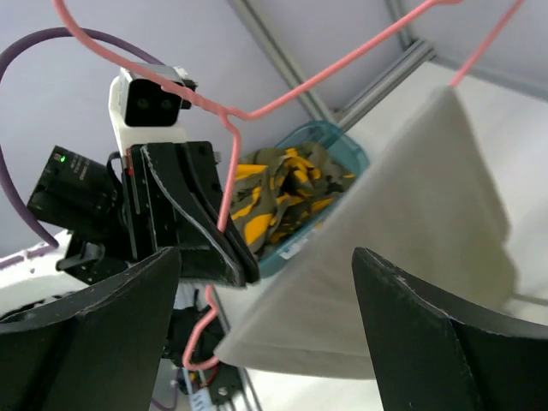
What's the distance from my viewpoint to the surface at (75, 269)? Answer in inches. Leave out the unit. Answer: 13.5
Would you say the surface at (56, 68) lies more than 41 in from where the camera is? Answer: No
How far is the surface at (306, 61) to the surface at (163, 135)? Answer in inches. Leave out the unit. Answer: 21.5
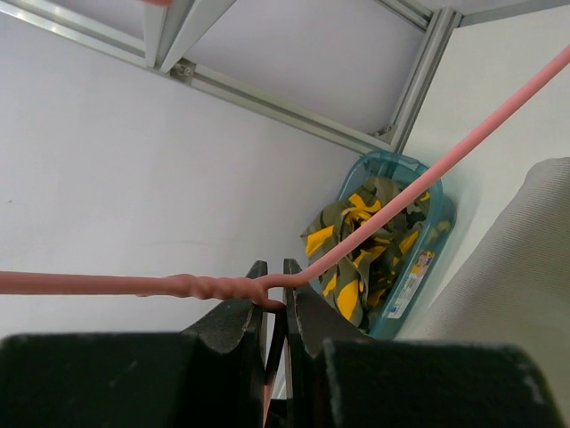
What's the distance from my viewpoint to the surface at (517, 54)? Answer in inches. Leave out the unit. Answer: 21.0
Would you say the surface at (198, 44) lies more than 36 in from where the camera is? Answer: No
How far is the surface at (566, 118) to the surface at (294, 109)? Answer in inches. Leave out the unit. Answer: 15.7
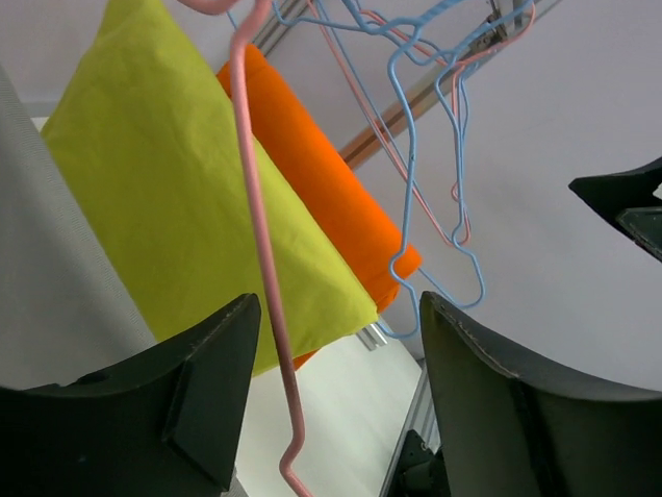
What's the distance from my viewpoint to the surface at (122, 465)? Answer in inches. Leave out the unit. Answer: 2.4
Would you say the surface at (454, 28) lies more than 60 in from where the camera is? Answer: No
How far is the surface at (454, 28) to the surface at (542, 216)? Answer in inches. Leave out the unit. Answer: 13.9
